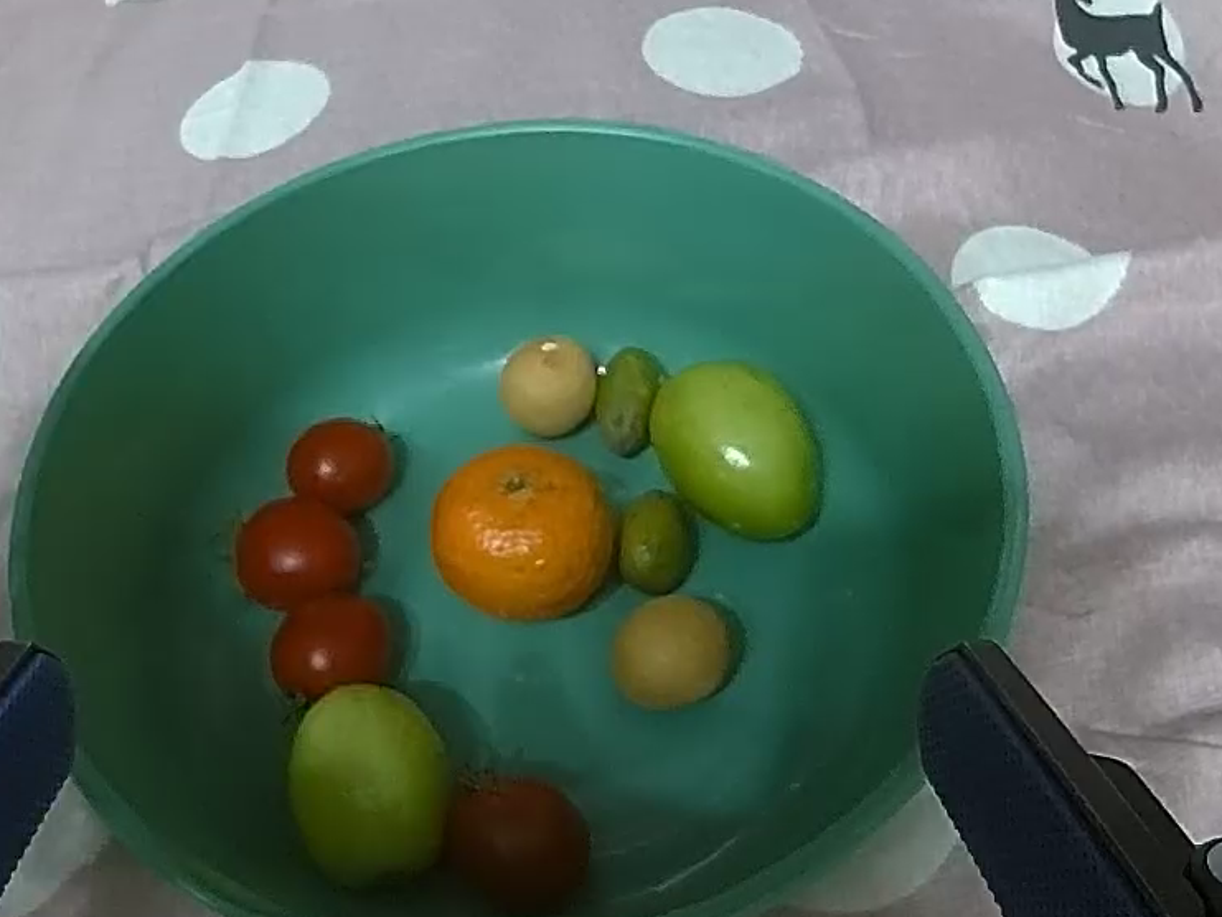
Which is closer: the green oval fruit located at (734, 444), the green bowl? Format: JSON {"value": "green oval fruit"}
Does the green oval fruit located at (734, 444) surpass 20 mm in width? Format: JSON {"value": true}
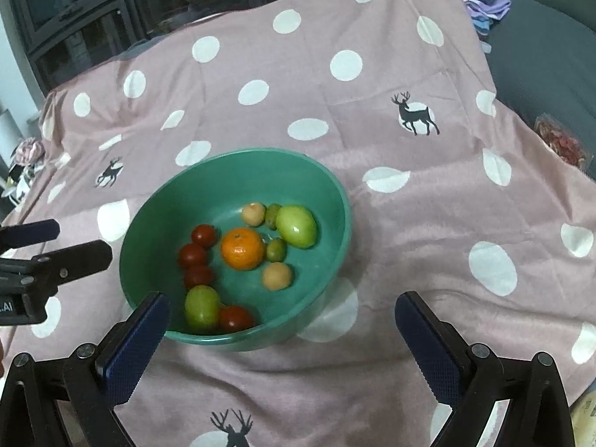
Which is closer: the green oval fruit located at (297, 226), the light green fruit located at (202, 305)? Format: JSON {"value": "light green fruit"}
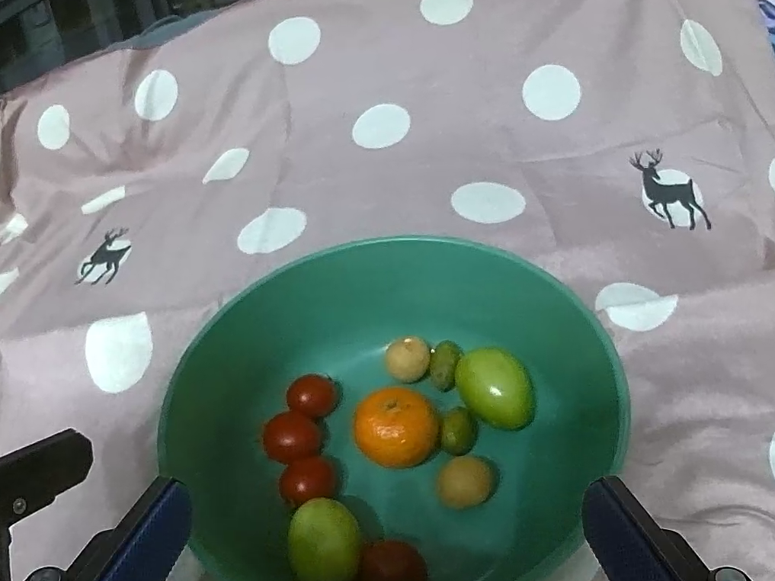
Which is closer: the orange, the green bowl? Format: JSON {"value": "orange"}
